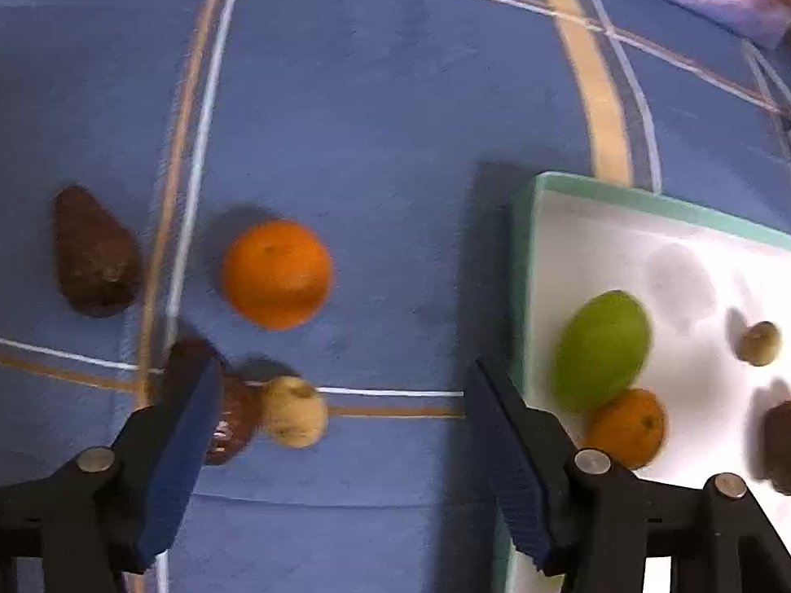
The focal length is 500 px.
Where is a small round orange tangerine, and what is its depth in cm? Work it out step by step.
Pixel: (278, 272)
Opposite edges: (239, 312), (315, 235)
Apparent size = sqrt((315 - 239)^2 + (312 - 235)^2) = 108 px
Actual size: about 3.8 cm
Distance from the camera = focal length * actual size / apparent size = 500 * 3.8 / 108 = 17.6 cm
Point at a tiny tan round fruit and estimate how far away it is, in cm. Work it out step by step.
Pixel: (296, 415)
Opposite edges: (262, 410), (328, 412)
Apparent size = sqrt((328 - 262)^2 + (412 - 410)^2) = 66 px
Actual size: about 2.3 cm
Distance from the camera = focal length * actual size / apparent size = 500 * 2.3 / 66 = 17.4 cm
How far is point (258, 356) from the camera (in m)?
0.183
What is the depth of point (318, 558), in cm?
15.8
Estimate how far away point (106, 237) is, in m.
0.167
